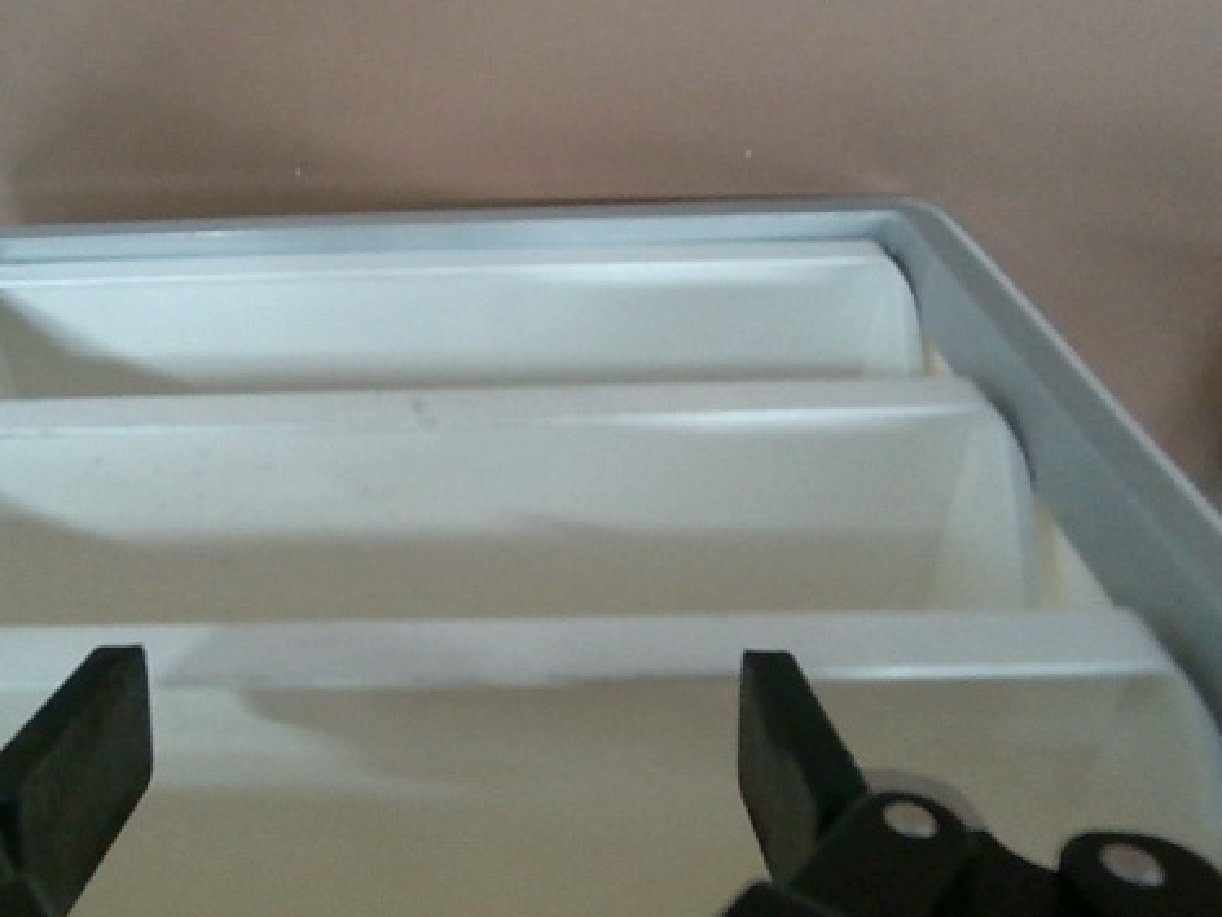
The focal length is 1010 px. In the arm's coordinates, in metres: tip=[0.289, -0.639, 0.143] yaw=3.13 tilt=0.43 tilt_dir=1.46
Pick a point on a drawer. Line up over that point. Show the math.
Drawer: at (449, 659)
Going straight down, the gripper lands at: (444, 706)
Gap right in the picture ≈ 0.002 m
Gap up in the picture ≈ 0.016 m
Picture right, in the arm's axes = (cos(yaw), sin(yaw)) = (cos(3.13), sin(3.13)) = (-1.000, 0.012)
Picture up, in the arm's axes = (-sin(yaw), cos(yaw)) = (-0.012, -1.000)
Move = gap right × picture right + gap up × picture up = 0.002 × (-1.000, 0.012) + 0.016 × (-0.012, -1.000) = (-0.002, -0.016) m
New position = tip + move = (0.289, -0.639) + (-0.002, -0.016) = (0.287, -0.655) m
Distance to move = √((-0.002)² + (-0.016)²) = 0.016 m
Lined up before the move (within 0.02 m)? 0.016 < 0.02, so yes
